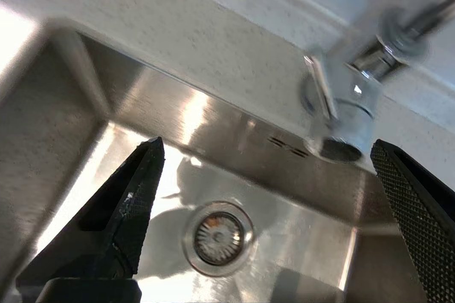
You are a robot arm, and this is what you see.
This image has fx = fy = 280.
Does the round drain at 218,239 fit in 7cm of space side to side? no
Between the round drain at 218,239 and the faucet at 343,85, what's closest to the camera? the faucet
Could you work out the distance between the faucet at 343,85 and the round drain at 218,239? 12.9in
